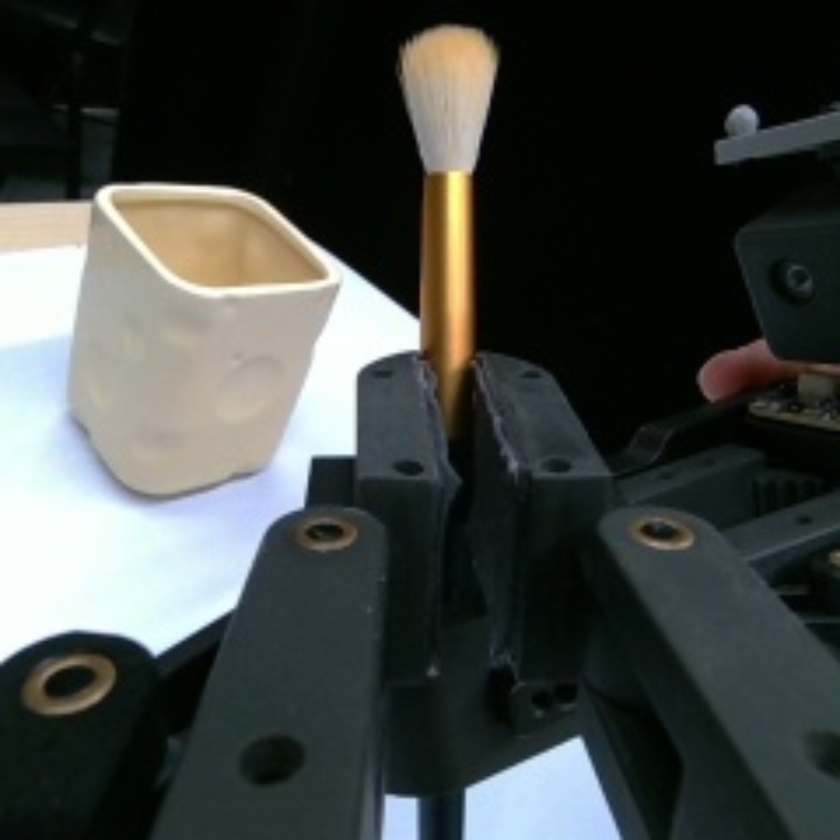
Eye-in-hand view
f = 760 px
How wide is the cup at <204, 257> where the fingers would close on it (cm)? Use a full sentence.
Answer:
The estimated width of the cup at <204, 257> is 9.7 cm.
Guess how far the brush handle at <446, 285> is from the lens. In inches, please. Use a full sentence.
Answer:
The brush handle at <446, 285> has a depth from the camera of 4.4 in.
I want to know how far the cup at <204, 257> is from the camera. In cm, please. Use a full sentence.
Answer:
The depth of the cup at <204, 257> is 34.8 cm.
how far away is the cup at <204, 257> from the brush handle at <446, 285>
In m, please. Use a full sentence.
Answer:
The direct distance between the brush handle at <446, 285> and the cup at <204, 257> works out to 0.261 m.
